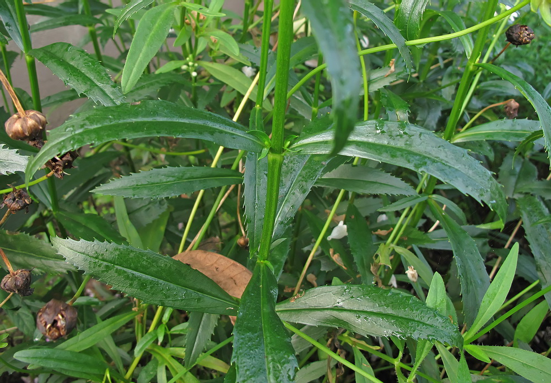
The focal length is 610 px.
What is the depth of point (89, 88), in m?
0.273
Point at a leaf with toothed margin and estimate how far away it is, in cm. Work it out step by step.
Location: (141, 126)
Opposite edges: (50, 135), (257, 138)
Size in the image = sqrt((257 - 50)^2 + (138 - 135)^2) = 207 px
Actual size: about 7.5 cm
Distance from the camera = focal length * actual size / size in the image = 610 * 7.5 / 207 = 22.1 cm
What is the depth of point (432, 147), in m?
0.235
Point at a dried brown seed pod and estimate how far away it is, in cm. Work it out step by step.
Location: (26, 125)
Opposite edges: (5, 130), (47, 121)
Size in the image = sqrt((47 - 5)^2 + (130 - 121)^2) = 43 px
Actual size: about 1.8 cm
Distance from the camera = focal length * actual size / size in the image = 610 * 1.8 / 43 = 25.5 cm
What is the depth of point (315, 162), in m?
0.272
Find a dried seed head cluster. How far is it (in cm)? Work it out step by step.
Location: (56, 319)
Opposite edges: (38, 328), (76, 309)
Size in the image = sqrt((76 - 38)^2 + (328 - 309)^2) = 42 px
Actual size: about 2.1 cm
Distance from the camera = focal length * actual size / size in the image = 610 * 2.1 / 42 = 30.5 cm
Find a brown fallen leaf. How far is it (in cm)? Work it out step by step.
Location: (219, 269)
Opposite edges: (180, 252), (247, 284)
Size in the image = sqrt((247 - 180)^2 + (284 - 252)^2) = 74 px
Actual size: about 3.7 cm
Distance from the camera = focal length * actual size / size in the image = 610 * 3.7 / 74 = 30.5 cm
